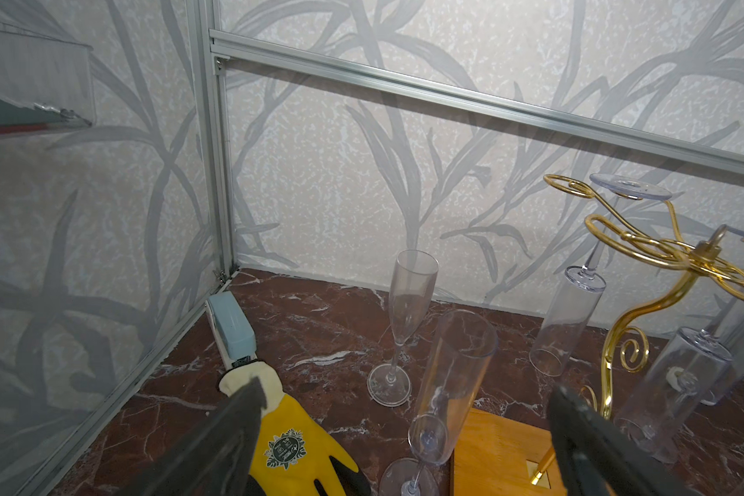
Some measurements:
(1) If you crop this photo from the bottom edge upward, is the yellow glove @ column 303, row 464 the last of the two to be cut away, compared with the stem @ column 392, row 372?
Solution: no
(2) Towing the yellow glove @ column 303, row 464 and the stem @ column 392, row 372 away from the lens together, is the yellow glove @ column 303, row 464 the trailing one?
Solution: yes
